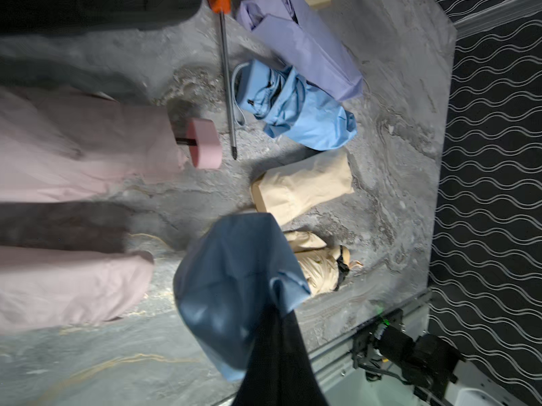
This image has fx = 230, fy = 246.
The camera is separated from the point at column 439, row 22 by 0.539 meters.
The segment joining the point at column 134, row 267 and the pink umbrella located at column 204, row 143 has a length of 0.111 meters.
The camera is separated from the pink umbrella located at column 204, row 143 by 0.210 meters.
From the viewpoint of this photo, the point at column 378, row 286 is 0.523 meters away.
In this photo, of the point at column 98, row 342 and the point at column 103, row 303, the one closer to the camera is the point at column 103, row 303.
